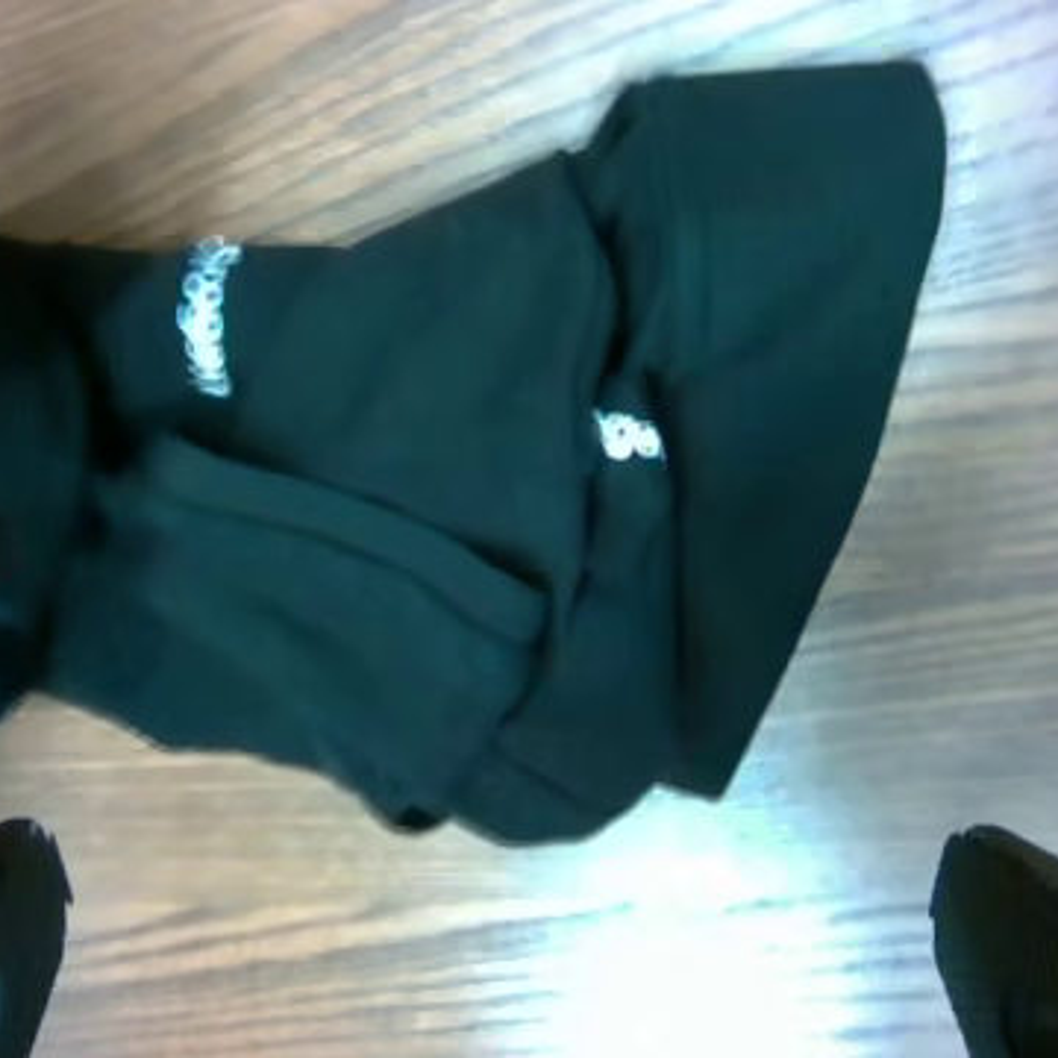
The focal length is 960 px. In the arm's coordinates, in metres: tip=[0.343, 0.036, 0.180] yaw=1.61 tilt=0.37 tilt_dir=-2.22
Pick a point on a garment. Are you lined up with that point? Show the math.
Garment: at (418, 483)
Spot straight below the gripper: (673, 551)
Gap right in the image ≈ -0.064 m
Gap up in the image ≈ 0.015 m
Image right, in the arm's axes = (cos(yaw), sin(yaw)) = (cos(1.61), sin(1.61)) = (-0.039, 0.999)
Image up, in the arm's axes = (-sin(yaw), cos(yaw)) = (-0.999, -0.039)
Move = gap right * image right + gap up * image up = -0.064 * (-0.039, 0.999) + 0.015 * (-0.999, -0.039) = (-0.012, -0.065) m
New position = tip + move = (0.343, 0.036) + (-0.012, -0.065) = (0.331, -0.029) m
Distance to move = sqrt((-0.012)^2 + (-0.065)^2) = 0.066 m
Lined up (within 0.02 m)? 0.066 >= 0.02, so no
